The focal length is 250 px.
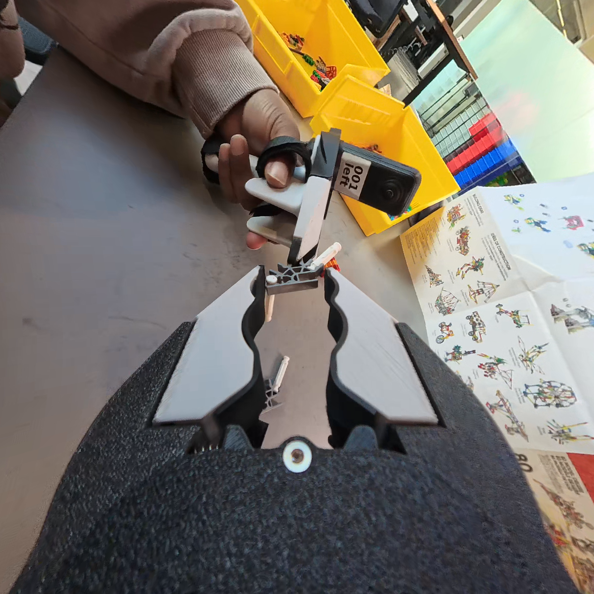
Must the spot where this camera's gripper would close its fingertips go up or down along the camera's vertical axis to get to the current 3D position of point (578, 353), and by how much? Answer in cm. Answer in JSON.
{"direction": "down", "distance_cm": 7.9}

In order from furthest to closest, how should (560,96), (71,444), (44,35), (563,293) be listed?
(560,96) → (563,293) → (44,35) → (71,444)

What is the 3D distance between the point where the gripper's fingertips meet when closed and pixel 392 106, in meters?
0.518

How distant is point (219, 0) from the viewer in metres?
0.212

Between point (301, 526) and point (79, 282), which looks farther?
point (79, 282)

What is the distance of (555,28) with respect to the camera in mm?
3464

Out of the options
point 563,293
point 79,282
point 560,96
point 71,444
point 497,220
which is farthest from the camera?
point 560,96

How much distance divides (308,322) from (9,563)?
232 mm

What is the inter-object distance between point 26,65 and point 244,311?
12.09 inches

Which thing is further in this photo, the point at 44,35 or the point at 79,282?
the point at 44,35

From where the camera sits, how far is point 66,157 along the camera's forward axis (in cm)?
18.6

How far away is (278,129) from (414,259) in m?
0.356

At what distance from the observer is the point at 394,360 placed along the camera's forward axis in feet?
0.260

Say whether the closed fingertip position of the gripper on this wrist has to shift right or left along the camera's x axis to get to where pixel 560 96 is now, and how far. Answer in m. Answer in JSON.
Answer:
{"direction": "right", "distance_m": 3.492}

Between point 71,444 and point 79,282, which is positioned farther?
point 79,282

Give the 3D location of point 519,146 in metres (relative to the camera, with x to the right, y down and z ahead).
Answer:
(3.243, -2.200, 3.636)

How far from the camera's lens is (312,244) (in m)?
0.160

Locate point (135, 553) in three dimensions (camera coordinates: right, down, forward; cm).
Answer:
(-2.6, 4.1, 4.0)

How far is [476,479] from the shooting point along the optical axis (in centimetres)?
5.2

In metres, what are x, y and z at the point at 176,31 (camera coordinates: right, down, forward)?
(-0.099, -0.217, 0.204)

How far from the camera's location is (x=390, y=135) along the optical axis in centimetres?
57.0

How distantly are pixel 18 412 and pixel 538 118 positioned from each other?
5.467m

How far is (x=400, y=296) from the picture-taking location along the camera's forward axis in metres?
0.417

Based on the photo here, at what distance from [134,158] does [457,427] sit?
0.287 meters

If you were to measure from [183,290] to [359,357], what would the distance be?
16.8cm

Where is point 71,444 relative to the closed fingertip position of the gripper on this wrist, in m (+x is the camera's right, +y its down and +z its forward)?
(-0.122, 0.094, -0.018)

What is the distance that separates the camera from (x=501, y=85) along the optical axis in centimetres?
389.0
